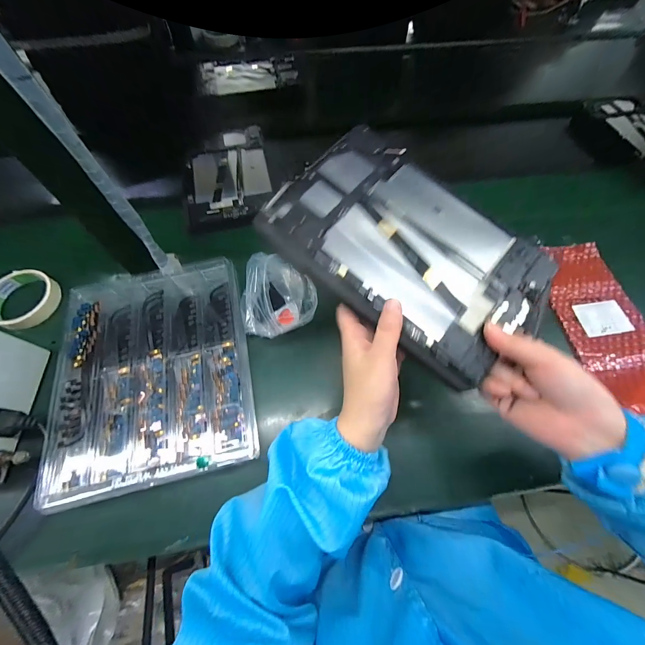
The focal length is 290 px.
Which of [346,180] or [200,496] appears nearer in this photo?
[346,180]

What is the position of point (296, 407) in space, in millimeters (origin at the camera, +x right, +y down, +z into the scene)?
(-38, 121, 412)

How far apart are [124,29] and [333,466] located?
97.4cm

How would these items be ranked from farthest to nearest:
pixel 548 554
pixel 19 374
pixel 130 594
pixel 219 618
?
pixel 548 554 > pixel 130 594 > pixel 19 374 > pixel 219 618

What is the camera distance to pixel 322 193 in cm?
28.0

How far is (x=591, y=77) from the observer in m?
1.104

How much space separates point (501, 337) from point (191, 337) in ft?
1.140

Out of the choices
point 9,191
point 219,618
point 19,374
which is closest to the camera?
point 219,618

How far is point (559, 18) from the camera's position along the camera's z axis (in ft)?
2.850

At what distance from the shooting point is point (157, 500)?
13.17 inches

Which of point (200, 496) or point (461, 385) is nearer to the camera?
point (461, 385)

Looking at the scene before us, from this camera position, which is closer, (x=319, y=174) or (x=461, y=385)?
(x=461, y=385)

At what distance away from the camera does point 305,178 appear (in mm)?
284

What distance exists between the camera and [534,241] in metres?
0.477

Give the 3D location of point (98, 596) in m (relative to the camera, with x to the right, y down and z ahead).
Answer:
(-0.430, 0.526, 0.554)

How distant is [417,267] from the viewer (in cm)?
26.1

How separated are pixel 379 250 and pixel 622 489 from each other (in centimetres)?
24.0

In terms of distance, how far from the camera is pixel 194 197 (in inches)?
19.67

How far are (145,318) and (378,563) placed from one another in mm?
409

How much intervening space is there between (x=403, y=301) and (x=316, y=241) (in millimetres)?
95

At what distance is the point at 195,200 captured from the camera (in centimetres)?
49.5

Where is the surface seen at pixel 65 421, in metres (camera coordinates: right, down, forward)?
(-0.292, 0.113, 0.329)

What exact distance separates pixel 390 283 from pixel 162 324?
304 mm
